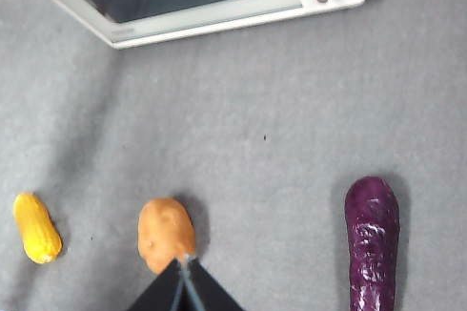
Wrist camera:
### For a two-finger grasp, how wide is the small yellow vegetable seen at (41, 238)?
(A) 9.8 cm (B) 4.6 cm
(B) 4.6 cm

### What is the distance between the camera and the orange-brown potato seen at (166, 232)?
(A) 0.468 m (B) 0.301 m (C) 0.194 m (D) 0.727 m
(A) 0.468 m

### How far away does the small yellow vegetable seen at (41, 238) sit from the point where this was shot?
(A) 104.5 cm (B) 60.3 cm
(B) 60.3 cm

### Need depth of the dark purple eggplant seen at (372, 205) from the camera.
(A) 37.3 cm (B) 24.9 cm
(A) 37.3 cm

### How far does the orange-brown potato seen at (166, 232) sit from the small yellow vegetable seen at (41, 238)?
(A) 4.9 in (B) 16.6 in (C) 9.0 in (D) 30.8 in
(C) 9.0 in

